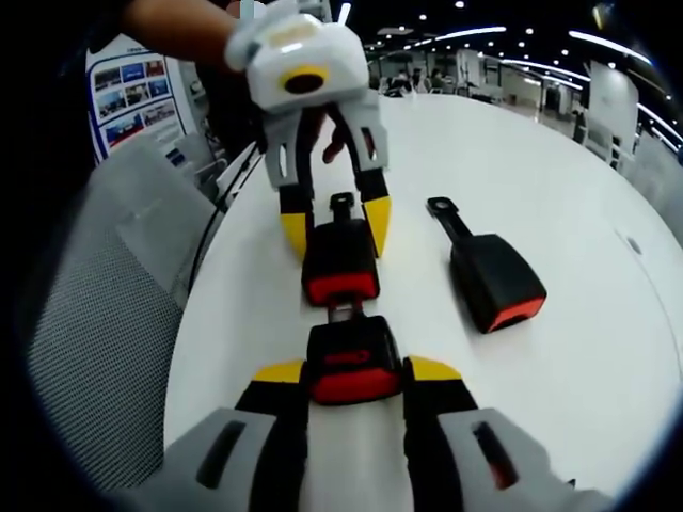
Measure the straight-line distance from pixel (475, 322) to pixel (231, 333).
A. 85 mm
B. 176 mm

B. 176 mm

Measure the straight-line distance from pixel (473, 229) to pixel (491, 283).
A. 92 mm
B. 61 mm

A. 92 mm

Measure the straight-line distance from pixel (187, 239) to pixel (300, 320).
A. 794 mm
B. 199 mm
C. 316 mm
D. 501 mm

B. 199 mm

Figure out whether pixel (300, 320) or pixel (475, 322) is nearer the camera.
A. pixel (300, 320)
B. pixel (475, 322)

B. pixel (475, 322)

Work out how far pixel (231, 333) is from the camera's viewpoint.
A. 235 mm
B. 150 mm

B. 150 mm

